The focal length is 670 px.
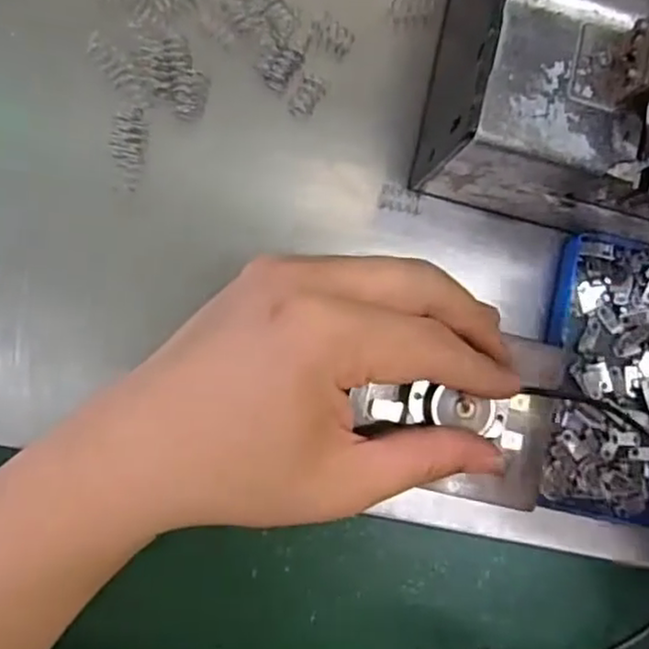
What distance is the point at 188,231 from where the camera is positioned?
300 millimetres

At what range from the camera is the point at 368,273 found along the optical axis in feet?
0.707

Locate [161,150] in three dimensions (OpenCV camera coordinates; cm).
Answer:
(-6.9, -7.4, 28.1)

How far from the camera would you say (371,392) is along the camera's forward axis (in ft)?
0.831

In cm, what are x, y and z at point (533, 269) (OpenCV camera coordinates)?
(9.2, -2.5, 29.2)

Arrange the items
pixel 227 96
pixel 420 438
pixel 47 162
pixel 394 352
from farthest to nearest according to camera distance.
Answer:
pixel 227 96 > pixel 47 162 > pixel 420 438 > pixel 394 352

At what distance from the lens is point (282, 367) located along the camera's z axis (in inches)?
7.67

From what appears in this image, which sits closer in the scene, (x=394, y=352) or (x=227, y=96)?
(x=394, y=352)

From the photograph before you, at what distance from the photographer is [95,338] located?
0.276m

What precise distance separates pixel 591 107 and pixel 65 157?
19.5cm

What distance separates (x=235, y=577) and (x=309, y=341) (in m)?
0.145

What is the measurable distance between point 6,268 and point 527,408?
208 millimetres

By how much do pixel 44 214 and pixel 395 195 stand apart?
14.2 centimetres

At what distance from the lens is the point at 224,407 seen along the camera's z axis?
204 mm

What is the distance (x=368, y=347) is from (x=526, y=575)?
166mm

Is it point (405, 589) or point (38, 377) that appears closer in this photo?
point (38, 377)

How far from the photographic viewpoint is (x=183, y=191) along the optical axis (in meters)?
0.292

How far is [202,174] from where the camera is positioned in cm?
29.6

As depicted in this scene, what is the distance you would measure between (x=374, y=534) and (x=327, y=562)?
23mm

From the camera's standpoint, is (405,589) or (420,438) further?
(405,589)

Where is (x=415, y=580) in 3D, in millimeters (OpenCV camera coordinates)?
(39, 110, 298)

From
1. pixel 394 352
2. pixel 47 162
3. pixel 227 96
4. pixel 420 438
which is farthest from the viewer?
pixel 227 96

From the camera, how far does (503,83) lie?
0.675 ft
